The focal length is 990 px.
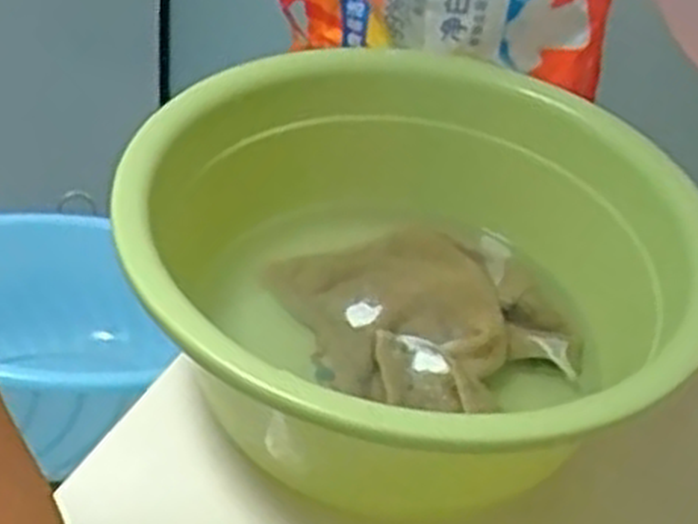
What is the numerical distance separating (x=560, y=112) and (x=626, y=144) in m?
0.05

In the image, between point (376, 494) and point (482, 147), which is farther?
point (482, 147)

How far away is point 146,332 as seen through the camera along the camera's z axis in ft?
3.42

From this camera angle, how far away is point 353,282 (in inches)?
25.85

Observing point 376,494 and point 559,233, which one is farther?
point 559,233

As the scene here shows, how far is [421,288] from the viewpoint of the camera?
65.0cm

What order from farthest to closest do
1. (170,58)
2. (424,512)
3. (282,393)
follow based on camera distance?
(170,58), (424,512), (282,393)

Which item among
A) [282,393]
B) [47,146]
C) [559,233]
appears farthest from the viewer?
[47,146]

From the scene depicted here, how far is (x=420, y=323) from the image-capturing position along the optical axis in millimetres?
625

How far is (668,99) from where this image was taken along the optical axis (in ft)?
2.31

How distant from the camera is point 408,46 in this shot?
2.266 ft

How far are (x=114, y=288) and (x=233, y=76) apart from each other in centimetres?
46.8

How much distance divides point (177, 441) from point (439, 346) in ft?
0.55

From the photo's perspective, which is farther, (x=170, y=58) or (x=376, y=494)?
(x=170, y=58)

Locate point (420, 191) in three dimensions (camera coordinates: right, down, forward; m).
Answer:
(0.052, -0.051, 0.716)

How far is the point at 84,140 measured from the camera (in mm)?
1045

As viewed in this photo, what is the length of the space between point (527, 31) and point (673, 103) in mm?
117

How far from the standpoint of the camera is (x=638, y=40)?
0.68m

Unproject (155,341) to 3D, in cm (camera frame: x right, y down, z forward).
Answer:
(-20.4, 8.3, 104.3)

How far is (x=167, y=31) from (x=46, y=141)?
239 mm

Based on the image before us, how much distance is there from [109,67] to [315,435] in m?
0.57

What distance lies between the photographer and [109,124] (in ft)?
3.35

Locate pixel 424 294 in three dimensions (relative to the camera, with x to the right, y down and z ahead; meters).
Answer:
(0.050, 0.021, 0.648)
